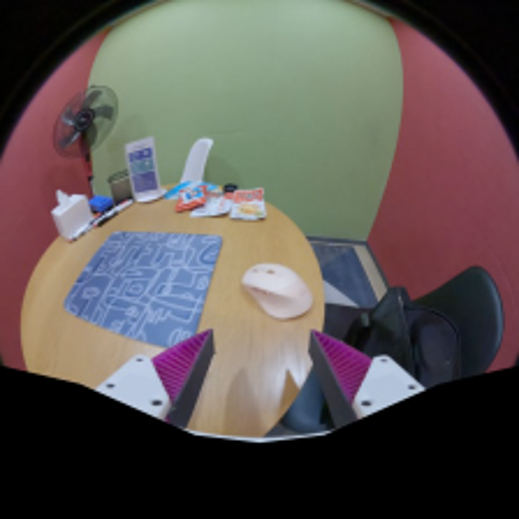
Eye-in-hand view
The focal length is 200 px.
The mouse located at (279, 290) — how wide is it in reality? Somewhere near 9.8 centimetres.
